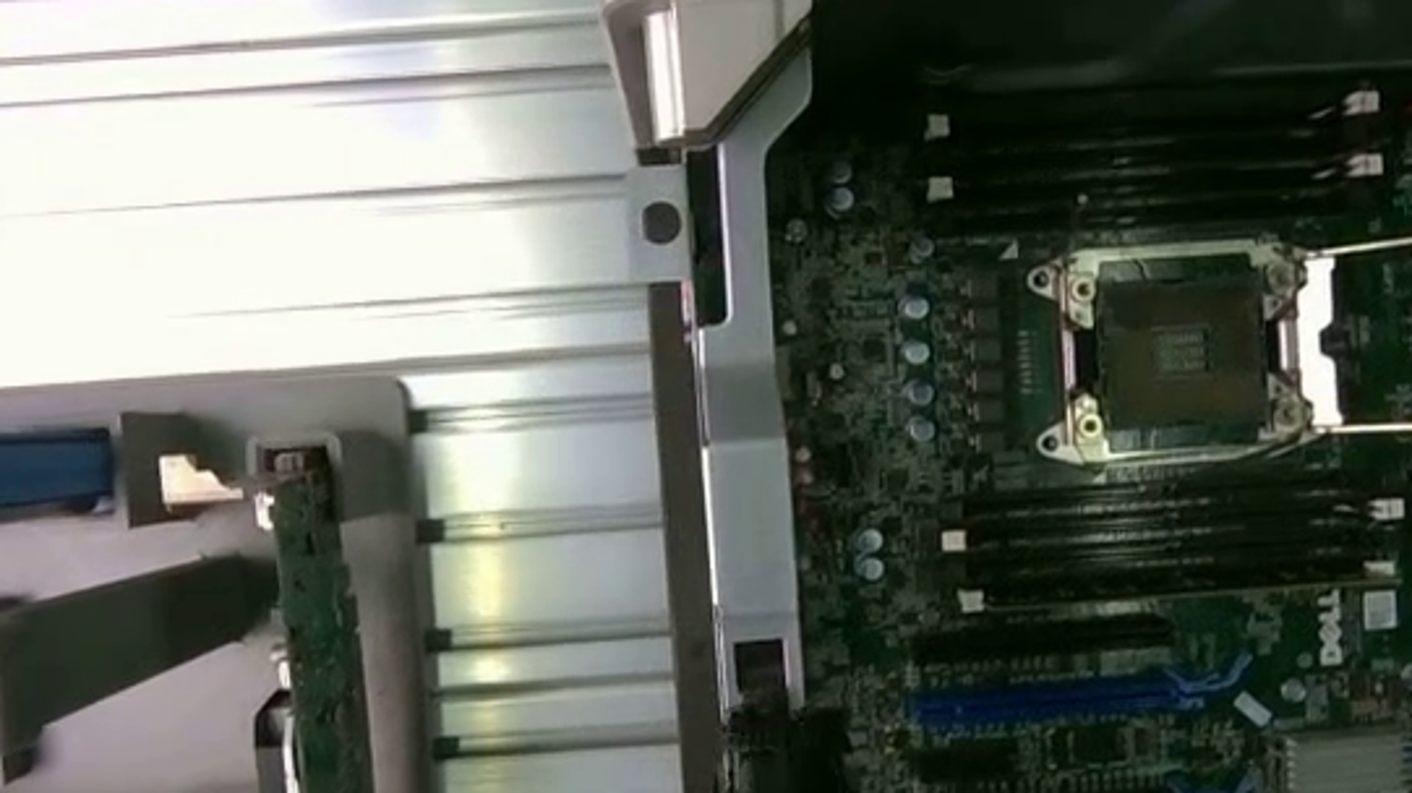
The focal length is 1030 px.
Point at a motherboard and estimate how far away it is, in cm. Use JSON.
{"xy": [1175, 384], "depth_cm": 35.3}
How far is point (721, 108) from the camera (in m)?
0.20
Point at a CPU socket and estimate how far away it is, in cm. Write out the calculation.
Pixel: (1175, 329)
Opposite edges: (1063, 358), (1293, 345)
Size in the image = √((1293 - 1063)² + (358 - 345)²) = 230 px
True size ≈ 7.9 cm
Depth = focal length × true size / size in the image = 1030 × 7.9 / 230 = 35.4 cm
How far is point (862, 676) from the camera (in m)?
0.36
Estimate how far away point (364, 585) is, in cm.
36.7
